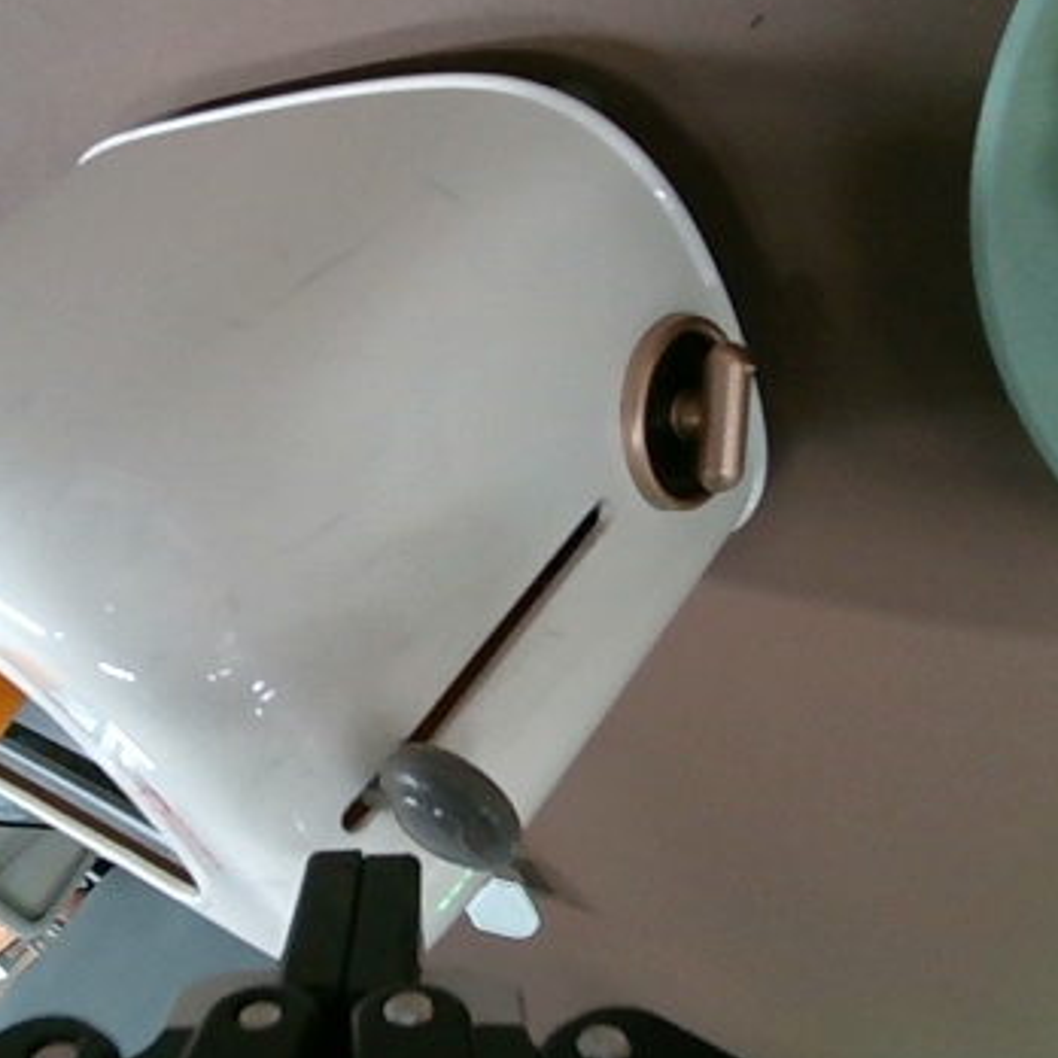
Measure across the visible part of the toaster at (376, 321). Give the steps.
Actual span ~ 15.3 cm
Endpoints: (58, 720), (559, 93)
Apparent span = sqrt((559 - 58)**2 + (720 - 93)**2) = 803 px
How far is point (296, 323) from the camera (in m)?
0.20
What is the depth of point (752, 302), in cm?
26.7
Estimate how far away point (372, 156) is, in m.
0.24
